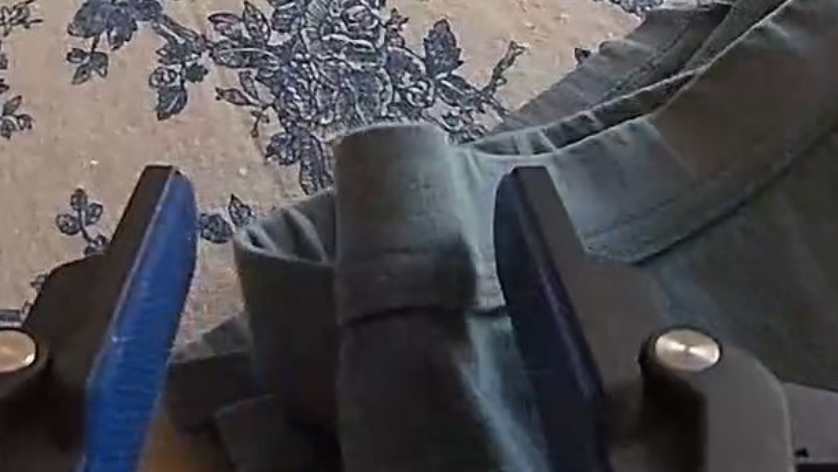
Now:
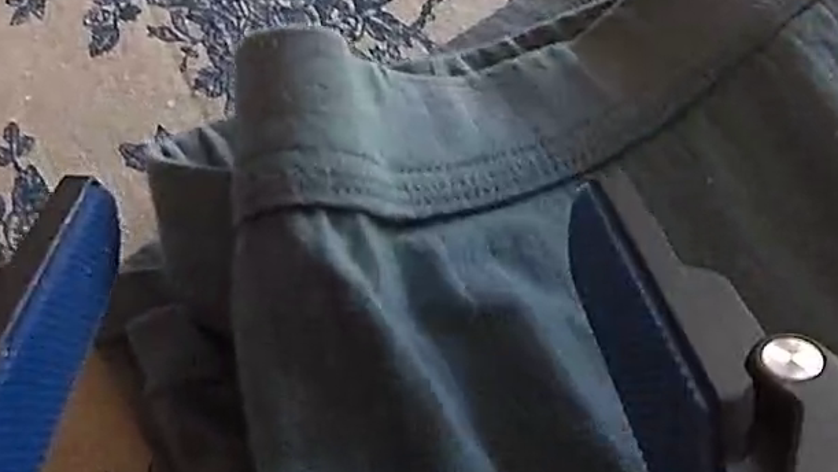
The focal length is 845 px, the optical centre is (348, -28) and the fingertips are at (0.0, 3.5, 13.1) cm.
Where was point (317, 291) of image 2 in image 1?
[419, 389]
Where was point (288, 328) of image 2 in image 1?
[392, 426]
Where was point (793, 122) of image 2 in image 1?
out of view
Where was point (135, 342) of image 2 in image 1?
[223, 429]
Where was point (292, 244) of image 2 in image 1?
[397, 345]
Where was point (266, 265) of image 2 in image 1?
[370, 365]
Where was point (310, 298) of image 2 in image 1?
[413, 396]
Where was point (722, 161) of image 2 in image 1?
[798, 238]
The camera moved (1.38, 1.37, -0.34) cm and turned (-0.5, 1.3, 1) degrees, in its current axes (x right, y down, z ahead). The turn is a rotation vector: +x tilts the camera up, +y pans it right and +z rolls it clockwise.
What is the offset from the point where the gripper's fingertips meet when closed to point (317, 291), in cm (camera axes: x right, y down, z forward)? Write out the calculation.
In image 1: (419, 389)
Lens distortion: too large to triangulate
Depth by eye ≈ 11.4 cm
Right of the camera ≈ -0.4 cm
Down from the camera ≈ 4.5 cm
Offset = (right, down, depth) - fingertips = (-0.4, 4.5, 11.4) - (0.0, 3.5, 13.1) = (-0.4, 1.0, -1.7) cm
If I closed now, would that point be between the fingertips? yes
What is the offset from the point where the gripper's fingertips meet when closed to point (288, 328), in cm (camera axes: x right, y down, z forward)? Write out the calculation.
In image 1: (392, 426)
Lens distortion: too large to triangulate
Depth by eye ≈ 11.3 cm
Right of the camera ≈ -0.9 cm
Down from the camera ≈ 5.1 cm
Offset = (right, down, depth) - fingertips = (-0.9, 5.1, 11.3) - (0.0, 3.5, 13.1) = (-0.9, 1.6, -1.8) cm
If I closed now, would that point be between the fingertips? maybe
